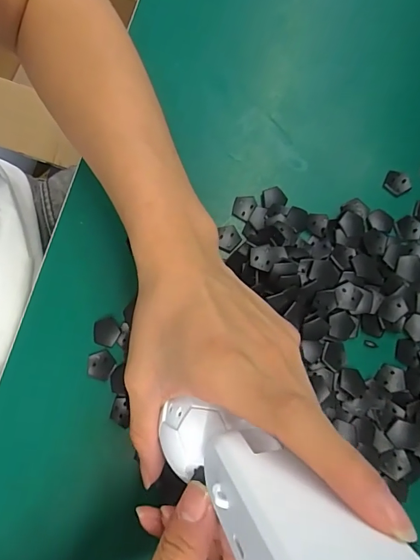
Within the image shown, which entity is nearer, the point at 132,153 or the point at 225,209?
the point at 132,153

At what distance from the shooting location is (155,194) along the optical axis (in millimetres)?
223

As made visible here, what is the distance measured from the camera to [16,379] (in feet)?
0.940

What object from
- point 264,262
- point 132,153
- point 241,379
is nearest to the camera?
point 241,379

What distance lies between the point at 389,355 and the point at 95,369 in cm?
20.1

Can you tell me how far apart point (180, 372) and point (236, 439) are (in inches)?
1.61

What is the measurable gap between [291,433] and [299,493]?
1.8 centimetres

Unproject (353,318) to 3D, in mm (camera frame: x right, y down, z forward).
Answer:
(97, 25, 284)

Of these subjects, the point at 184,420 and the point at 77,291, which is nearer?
the point at 184,420

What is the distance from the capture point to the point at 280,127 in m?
0.310

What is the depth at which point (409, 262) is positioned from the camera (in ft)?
0.957

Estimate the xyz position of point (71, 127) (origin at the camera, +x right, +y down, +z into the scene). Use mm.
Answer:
(-92, -101, 255)

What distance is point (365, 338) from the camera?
28.6 cm

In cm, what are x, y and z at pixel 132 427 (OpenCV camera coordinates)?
(-4.1, 7.7, 21.1)

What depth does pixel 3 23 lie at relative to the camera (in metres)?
0.250

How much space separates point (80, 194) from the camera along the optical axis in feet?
0.902

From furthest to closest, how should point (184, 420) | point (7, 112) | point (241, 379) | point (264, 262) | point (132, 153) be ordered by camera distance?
point (7, 112) > point (264, 262) > point (132, 153) > point (184, 420) > point (241, 379)

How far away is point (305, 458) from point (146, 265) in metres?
0.125

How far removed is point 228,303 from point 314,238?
11.7cm

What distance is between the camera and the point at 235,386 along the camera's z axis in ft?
0.535

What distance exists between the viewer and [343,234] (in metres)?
0.291

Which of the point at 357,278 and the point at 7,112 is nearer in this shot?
the point at 357,278

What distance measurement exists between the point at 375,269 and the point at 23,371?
0.264m
